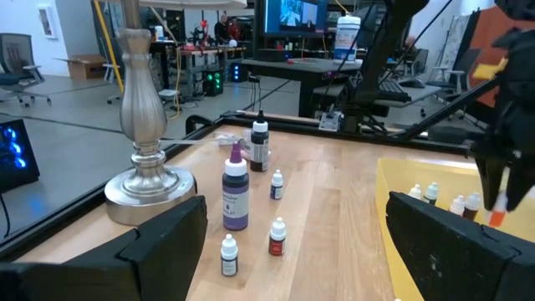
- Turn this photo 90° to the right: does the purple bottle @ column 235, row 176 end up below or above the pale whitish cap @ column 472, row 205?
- above
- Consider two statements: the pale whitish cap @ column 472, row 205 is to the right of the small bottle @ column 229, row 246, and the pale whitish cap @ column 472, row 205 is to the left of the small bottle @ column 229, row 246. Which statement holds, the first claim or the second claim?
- the first claim
